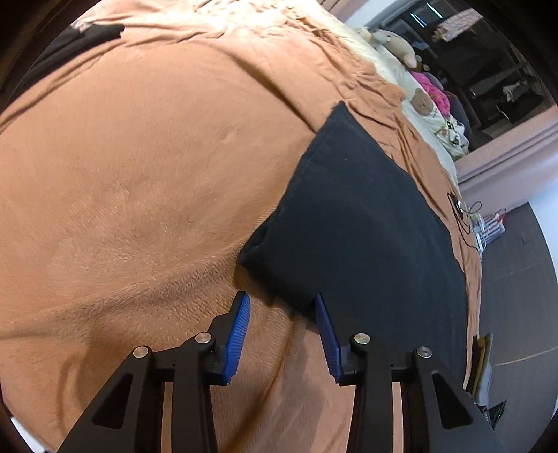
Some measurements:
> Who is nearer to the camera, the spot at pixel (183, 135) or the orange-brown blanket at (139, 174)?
It's the orange-brown blanket at (139, 174).
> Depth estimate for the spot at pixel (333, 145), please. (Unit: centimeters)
It's 22.8 centimeters away.
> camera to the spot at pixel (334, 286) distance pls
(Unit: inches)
5.9 inches, roughly.
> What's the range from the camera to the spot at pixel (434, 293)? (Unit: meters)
The depth is 0.273 meters.
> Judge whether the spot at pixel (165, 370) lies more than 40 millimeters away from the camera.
yes
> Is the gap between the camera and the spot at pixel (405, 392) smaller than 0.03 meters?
no
